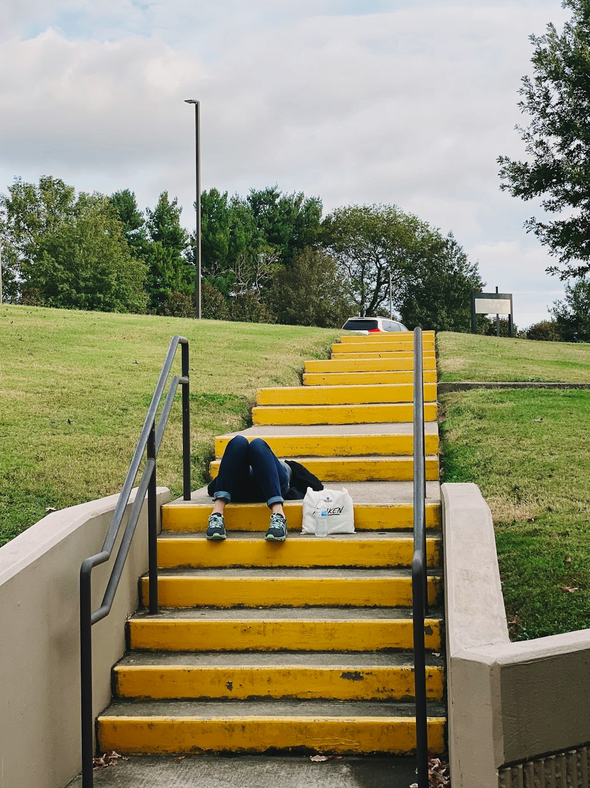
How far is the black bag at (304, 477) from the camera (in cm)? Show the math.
Edges: (292, 460), (292, 500)
Actual size: about 27.2 cm
Size in the image = 500 - 460 = 40 px
Focal length: about 780 px
Depth = focal length * actual size / size in the image = 780 * 27.2 / 40 = 530.4 cm
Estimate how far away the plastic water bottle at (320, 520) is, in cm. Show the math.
Edges: (321, 500), (321, 536)
Actual size: about 23.0 cm
Size in the image = 536 - 500 = 36 px
Depth = focal length * actual size / size in the image = 780 * 23.0 / 36 = 498.3 cm
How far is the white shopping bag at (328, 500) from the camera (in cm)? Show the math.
Edges: (302, 511), (353, 511)
Actual size: about 32.4 cm
Size in the image = 353 - 302 = 51 px
Depth = focal length * actual size / size in the image = 780 * 32.4 / 51 = 495.5 cm
